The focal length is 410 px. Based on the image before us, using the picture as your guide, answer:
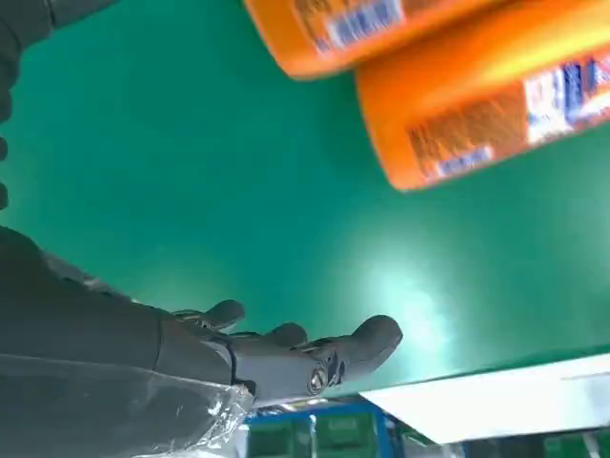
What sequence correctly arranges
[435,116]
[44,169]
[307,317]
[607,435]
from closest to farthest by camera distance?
[435,116], [44,169], [307,317], [607,435]

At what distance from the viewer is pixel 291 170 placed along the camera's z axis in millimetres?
328

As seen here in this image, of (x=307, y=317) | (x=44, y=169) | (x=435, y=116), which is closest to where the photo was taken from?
(x=435, y=116)

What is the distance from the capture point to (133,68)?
0.823ft

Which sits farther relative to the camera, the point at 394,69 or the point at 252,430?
the point at 252,430

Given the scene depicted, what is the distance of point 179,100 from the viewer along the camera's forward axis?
27.2 cm

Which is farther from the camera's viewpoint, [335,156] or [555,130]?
[335,156]

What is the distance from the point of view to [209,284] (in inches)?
18.17

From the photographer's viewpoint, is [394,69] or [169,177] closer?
[394,69]

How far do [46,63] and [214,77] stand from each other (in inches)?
4.03

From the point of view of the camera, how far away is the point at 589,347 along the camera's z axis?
0.65 metres

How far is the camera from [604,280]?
48.0 cm

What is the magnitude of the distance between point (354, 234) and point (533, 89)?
0.692 feet

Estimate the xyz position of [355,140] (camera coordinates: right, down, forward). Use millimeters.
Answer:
(37, -66, 308)

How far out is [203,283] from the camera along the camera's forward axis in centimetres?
45.9

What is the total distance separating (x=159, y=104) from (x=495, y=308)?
466 mm

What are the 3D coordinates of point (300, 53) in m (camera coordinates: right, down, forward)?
(-0.002, -0.081, 0.191)

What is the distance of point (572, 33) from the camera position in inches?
7.81

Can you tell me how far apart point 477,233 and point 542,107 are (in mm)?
201

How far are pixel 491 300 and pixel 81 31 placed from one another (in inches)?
19.59

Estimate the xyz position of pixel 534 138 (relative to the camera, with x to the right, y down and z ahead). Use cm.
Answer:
(12.9, -5.1, 23.6)

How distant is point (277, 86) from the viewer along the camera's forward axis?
267 millimetres

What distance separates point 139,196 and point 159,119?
8.5 centimetres
